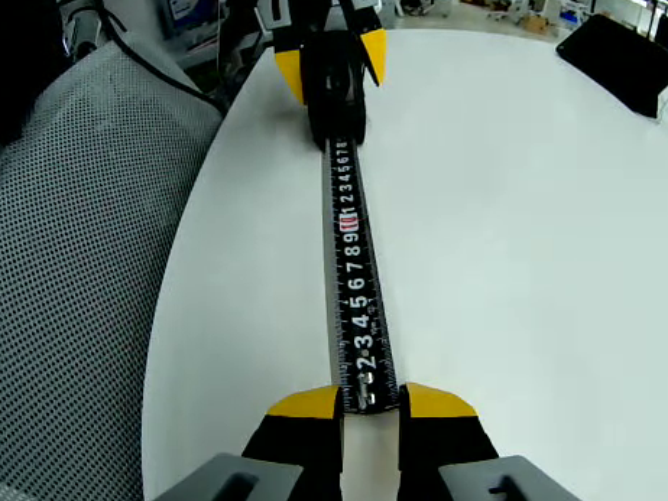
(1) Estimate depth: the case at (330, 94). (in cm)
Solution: It's roughly 21.0 centimetres from the lens.
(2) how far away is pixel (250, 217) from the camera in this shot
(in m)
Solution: 0.207 metres, roughly.
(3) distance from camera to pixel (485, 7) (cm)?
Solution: I'd say 277.0 centimetres.
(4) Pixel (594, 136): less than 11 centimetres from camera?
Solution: nope
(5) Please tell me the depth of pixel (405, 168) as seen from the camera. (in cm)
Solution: 21.3 centimetres or so.
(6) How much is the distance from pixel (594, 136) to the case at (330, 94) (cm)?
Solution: I'd say 27.2 centimetres.
